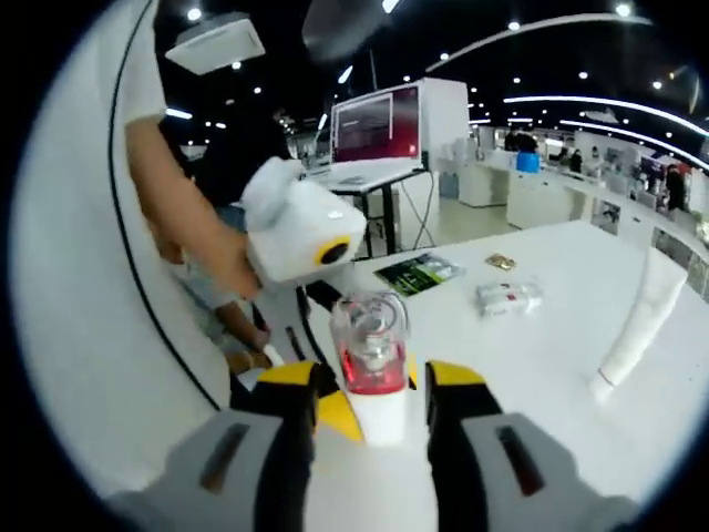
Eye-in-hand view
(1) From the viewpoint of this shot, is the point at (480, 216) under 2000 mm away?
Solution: no
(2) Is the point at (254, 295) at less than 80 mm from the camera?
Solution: no
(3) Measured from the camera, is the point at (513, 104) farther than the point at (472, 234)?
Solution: yes
